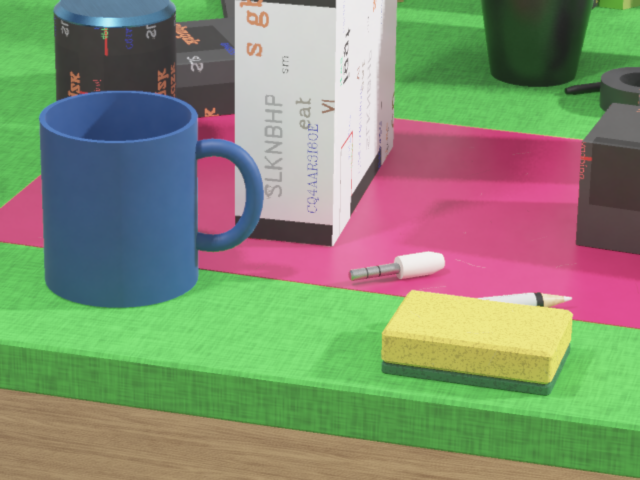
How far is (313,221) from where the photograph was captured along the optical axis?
1359 millimetres

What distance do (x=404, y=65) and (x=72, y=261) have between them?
468 millimetres

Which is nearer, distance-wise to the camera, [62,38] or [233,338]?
[233,338]

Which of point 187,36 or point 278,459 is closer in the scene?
point 187,36

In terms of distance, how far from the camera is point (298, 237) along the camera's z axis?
136.5 centimetres

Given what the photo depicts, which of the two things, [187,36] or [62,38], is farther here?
[187,36]

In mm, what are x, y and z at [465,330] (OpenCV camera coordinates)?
(74, 46, 1202)

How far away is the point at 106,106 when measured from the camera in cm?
132.2

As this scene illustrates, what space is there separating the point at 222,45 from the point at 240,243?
31.2 centimetres

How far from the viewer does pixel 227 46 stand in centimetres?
158.4

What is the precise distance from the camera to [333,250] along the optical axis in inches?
53.50

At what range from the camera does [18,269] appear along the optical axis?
1.329m

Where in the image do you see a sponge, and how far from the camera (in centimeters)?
(477, 342), 118.9 centimeters

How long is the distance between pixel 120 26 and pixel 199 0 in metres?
0.429

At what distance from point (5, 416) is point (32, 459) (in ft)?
0.382

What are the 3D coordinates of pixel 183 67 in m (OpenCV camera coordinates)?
(-0.090, -0.113, 1.550)

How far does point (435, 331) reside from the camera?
3.939 ft

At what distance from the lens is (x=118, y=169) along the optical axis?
1.250 m
